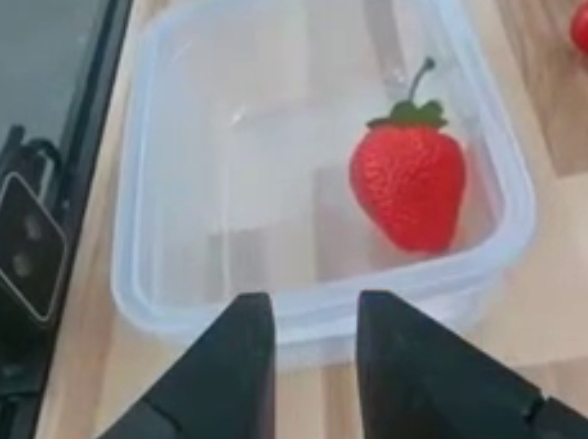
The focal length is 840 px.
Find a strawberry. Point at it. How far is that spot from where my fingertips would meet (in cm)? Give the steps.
Where the fingertips would meet: at (316, 323), depth ≈ 10.9 cm
Strawberry: at (406, 165), depth ≈ 26.9 cm
Ahead = object depth - fingertip depth = 26.9 - 10.9 = 16.0 cm
Right of the fingertips ≈ 4.4 cm
Down from the fingertips ≈ -2.3 cm
Straight-line distance = √(ahead² + right² + down²) = √(16.0² + 4.4² + (-2.3)²) = 16.8 cm
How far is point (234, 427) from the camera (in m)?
0.069
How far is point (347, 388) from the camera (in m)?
0.256
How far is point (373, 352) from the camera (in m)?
0.093
